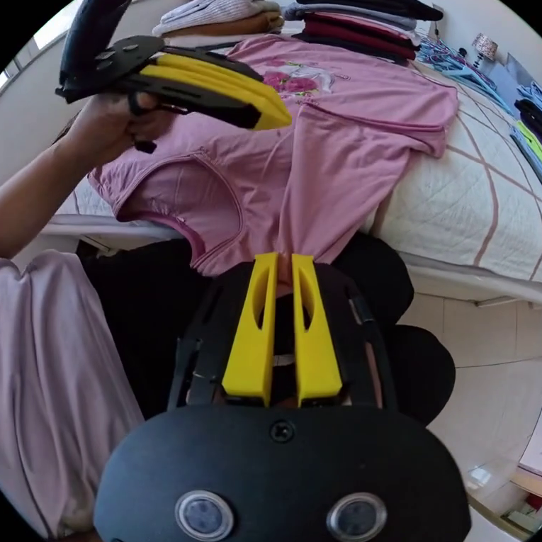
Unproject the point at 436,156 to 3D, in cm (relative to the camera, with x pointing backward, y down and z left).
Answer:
(-17.1, -14.7, -20.0)

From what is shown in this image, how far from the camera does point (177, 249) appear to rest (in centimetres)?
23.3

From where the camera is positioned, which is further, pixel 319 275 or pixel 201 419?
pixel 319 275

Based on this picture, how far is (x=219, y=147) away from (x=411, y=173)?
23.5 centimetres

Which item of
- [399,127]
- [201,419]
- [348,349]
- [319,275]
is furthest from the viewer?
[399,127]

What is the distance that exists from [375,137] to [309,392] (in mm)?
271

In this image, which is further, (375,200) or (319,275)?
(375,200)

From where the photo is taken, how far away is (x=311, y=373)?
0.062m

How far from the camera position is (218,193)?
9.41 inches

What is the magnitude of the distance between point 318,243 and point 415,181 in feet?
0.504

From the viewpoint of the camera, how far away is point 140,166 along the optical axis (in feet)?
0.789

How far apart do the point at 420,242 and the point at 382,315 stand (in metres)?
0.131

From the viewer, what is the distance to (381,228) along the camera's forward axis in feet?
0.757

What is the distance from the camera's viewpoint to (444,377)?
152 millimetres

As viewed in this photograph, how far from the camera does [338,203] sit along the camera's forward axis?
195 millimetres

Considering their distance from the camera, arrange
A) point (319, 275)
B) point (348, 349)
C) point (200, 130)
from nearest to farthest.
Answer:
point (348, 349) < point (319, 275) < point (200, 130)

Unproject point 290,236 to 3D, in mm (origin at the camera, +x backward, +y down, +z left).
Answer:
(-194, -33, -19)

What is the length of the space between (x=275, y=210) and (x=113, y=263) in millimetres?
222

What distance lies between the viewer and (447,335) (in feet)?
2.096

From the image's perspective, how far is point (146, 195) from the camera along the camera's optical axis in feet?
0.857

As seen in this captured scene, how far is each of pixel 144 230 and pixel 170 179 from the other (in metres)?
0.141

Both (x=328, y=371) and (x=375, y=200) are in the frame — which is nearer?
(x=328, y=371)

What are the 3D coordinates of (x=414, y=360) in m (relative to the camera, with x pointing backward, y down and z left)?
(-0.170, 0.097, -0.158)
